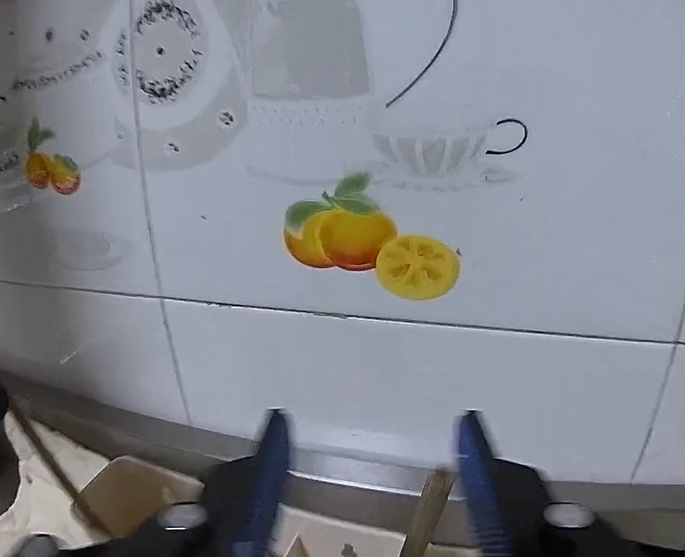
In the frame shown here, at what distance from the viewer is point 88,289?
35.3 centimetres

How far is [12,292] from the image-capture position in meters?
0.389

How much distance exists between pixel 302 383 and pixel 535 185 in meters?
0.189

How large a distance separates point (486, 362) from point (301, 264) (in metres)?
0.121

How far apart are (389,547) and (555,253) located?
17.6cm

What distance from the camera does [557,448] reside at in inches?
11.13

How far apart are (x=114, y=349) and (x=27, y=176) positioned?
6.19 inches

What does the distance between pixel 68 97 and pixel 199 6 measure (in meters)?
0.122

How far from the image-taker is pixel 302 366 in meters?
0.316

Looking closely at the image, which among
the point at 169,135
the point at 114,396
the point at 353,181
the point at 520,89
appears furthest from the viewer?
the point at 114,396

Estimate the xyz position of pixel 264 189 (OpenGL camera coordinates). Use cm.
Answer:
(-4.4, 5.0, -27.8)

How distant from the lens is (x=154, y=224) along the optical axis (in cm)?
31.0

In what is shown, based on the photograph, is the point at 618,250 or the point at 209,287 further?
the point at 209,287

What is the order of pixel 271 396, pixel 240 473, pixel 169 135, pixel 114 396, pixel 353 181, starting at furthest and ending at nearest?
pixel 114 396 > pixel 271 396 > pixel 169 135 > pixel 353 181 > pixel 240 473

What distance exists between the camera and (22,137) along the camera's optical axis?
32.1 centimetres

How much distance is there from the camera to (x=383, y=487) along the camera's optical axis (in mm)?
307

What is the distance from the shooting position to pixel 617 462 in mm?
274

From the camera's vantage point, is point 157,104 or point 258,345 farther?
point 258,345

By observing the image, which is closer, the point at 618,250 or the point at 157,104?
the point at 618,250

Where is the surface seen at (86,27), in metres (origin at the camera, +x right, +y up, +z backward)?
(-0.173, 0.168, -0.272)

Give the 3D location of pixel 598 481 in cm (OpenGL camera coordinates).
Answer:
(17.0, -13.4, -28.1)

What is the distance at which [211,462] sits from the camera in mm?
339

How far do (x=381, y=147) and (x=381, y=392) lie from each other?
0.149 metres
